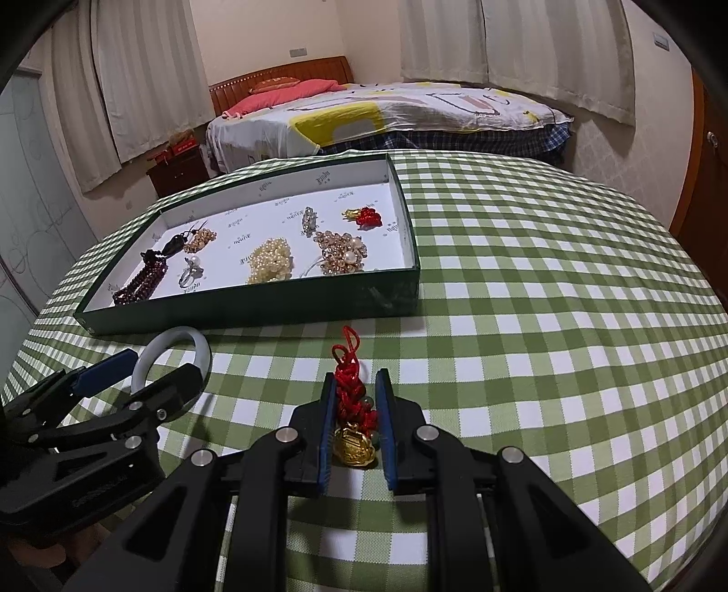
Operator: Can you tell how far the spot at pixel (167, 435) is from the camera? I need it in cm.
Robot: Estimated at 12.6 centimetres.
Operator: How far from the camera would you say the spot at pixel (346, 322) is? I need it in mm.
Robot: It's about 166 millimetres away.
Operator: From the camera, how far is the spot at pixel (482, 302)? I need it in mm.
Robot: That's 161 millimetres.
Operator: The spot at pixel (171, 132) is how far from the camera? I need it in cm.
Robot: It's roughly 158.6 centimetres from the lens.
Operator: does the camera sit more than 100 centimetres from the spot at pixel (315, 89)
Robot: yes
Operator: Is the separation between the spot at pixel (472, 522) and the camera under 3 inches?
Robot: yes
